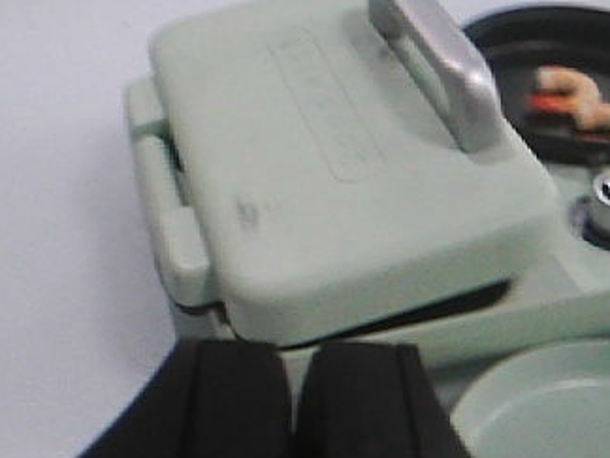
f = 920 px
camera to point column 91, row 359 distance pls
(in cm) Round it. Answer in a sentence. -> Seen from the camera, point column 91, row 359 lies at a depth of 50cm.
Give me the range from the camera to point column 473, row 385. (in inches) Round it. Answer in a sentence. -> Along the camera's viewing axis, point column 473, row 385 is 18in out.
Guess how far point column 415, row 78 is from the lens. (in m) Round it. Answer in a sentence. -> The distance from the camera to point column 415, row 78 is 0.49m.
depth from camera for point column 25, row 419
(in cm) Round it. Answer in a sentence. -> In this image, the depth of point column 25, row 419 is roughly 47cm.
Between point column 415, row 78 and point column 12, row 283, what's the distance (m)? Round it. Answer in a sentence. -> The actual distance between point column 415, row 78 and point column 12, row 283 is close to 0.27m.
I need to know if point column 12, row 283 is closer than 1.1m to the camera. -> Yes.
